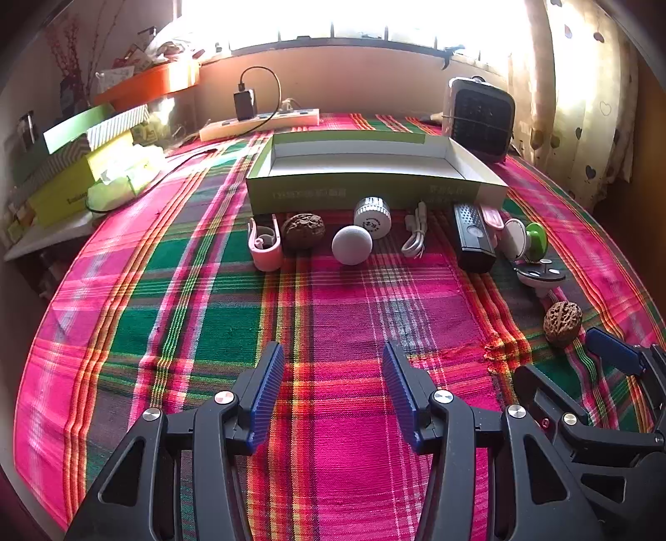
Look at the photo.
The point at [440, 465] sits 0.048 m from the camera.
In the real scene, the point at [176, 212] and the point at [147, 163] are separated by 0.172 m, point to point.
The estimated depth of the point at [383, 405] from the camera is 0.107 m.
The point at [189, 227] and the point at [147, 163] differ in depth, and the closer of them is the point at [189, 227].
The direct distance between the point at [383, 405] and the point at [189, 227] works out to 0.213 m.
